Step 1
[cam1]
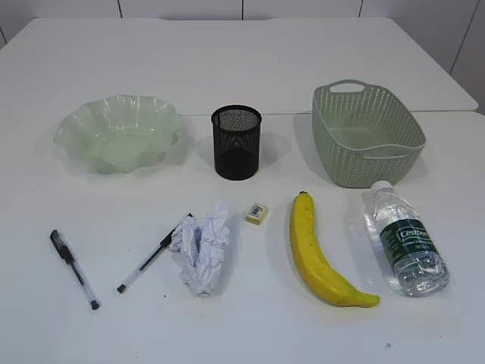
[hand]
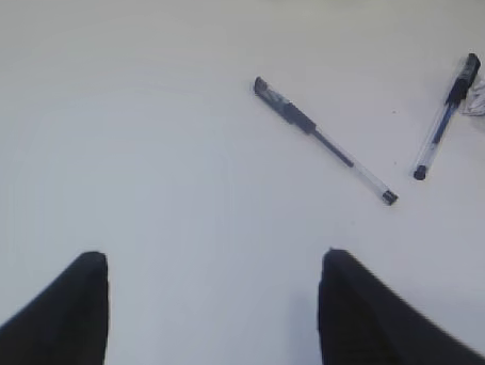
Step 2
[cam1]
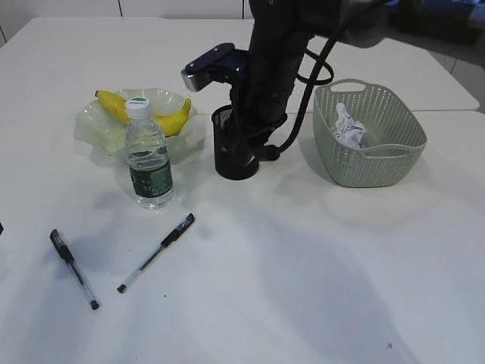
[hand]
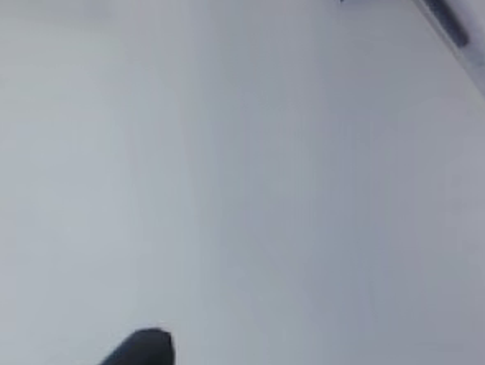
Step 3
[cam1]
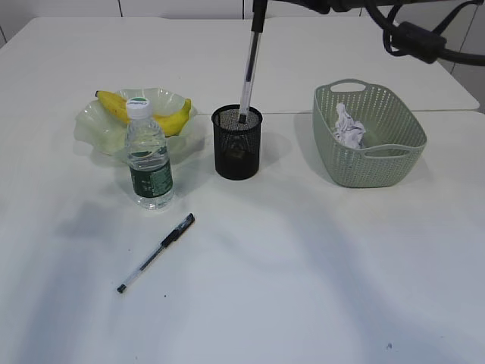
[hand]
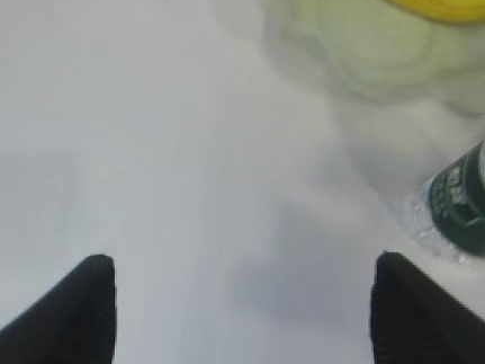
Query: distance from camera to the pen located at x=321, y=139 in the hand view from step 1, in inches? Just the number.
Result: 16.6
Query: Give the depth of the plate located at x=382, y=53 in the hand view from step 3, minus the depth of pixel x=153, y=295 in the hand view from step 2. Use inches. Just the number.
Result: 5.4
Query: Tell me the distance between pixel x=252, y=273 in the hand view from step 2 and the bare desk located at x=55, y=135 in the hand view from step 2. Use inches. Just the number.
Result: 2.9
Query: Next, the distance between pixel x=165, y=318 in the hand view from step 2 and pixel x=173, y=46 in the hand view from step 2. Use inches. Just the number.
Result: 3.5
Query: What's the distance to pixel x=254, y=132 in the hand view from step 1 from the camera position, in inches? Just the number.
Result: 16.7
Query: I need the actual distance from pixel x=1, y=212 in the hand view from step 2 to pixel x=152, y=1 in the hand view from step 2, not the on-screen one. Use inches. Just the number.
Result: 3.1
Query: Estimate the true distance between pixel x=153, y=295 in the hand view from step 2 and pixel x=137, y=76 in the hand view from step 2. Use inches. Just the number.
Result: 2.8
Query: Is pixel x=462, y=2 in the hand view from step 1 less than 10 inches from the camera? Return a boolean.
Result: False
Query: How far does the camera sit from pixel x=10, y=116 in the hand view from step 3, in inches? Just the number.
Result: 13.2
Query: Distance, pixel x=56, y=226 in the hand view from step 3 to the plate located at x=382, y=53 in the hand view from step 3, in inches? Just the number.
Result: 10.0
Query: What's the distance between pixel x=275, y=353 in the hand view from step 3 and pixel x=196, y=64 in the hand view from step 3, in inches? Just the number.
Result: 7.5
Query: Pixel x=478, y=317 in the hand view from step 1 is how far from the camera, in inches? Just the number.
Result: 14.1
